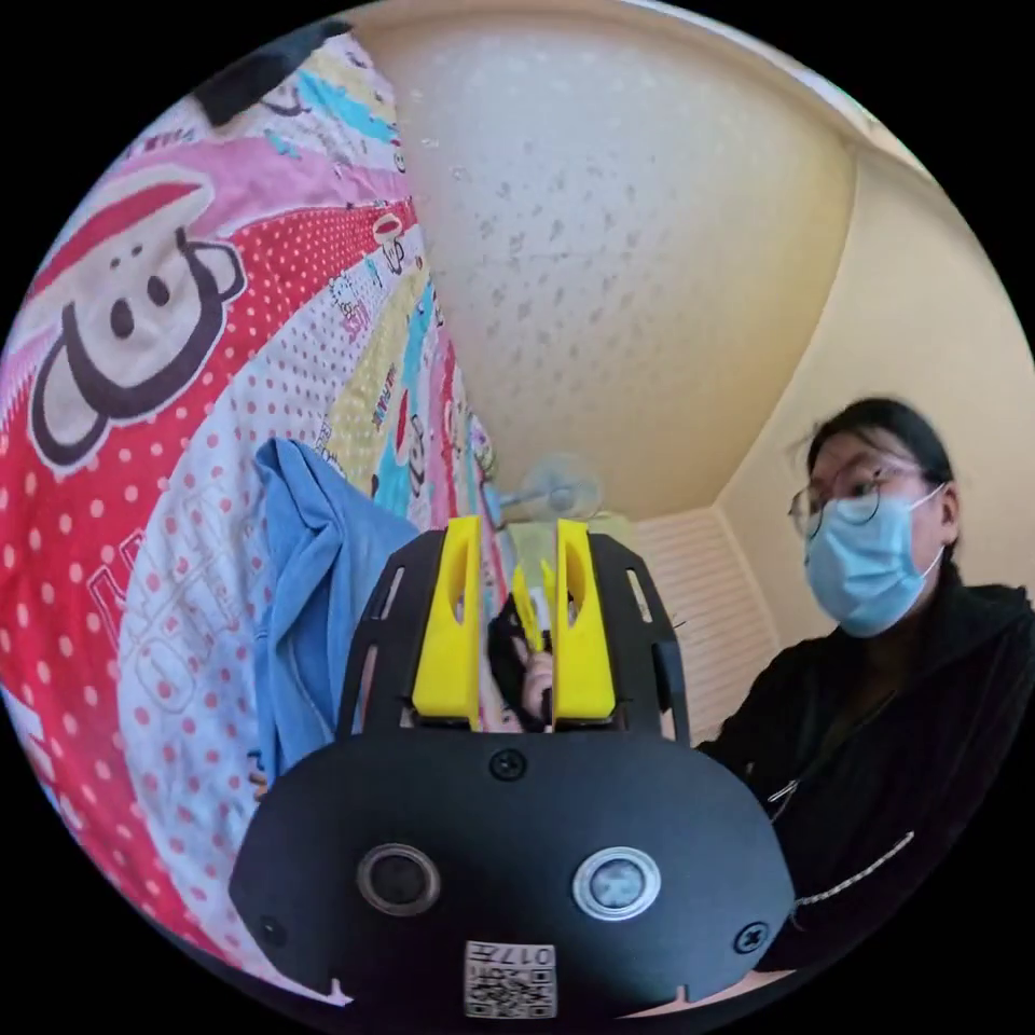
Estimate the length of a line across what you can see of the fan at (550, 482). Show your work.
Real size ≈ 33.6 cm
Edges: (550, 455), (550, 521)
Size in the image = 521 − 455 = 66 px
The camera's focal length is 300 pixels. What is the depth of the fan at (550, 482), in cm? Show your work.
Depth = focal length × real size / size in the image = 300 × 33.6 / 66 = 152.7 cm
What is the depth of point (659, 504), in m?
2.694
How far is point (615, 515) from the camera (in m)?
2.684
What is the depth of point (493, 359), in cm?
131.9
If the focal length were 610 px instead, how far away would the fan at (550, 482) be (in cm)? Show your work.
Depth = focal length × real size / size in the image = 610 × 33.6 / 66 = 310.5 cm
